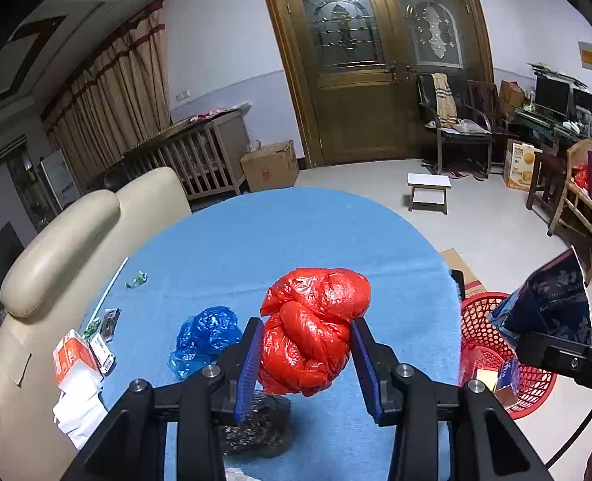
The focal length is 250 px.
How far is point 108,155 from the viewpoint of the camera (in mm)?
2591

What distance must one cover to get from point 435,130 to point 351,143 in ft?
2.98

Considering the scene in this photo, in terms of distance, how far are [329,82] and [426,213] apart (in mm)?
1567

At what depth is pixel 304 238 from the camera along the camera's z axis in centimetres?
51.7

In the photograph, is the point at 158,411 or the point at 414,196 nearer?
the point at 158,411

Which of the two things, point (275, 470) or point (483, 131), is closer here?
point (275, 470)

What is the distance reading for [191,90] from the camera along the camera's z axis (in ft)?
7.11

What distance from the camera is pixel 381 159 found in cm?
243.6

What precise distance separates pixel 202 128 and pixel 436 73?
7.169 ft

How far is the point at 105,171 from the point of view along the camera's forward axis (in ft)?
8.32

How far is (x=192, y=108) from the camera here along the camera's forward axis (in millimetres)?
2295

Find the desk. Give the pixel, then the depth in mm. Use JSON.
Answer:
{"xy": [264, 234], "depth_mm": 567}

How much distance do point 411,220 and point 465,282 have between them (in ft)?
3.38

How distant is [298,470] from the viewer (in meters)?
0.18

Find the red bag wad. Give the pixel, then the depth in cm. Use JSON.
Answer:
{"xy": [313, 330], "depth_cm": 10.9}

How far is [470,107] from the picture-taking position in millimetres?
1669

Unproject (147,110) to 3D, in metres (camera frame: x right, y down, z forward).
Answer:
(-1.755, -1.573, 2.267)

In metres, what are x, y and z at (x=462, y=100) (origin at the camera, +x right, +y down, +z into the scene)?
(1.579, -1.401, 1.717)

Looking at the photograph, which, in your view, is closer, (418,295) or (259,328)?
(259,328)
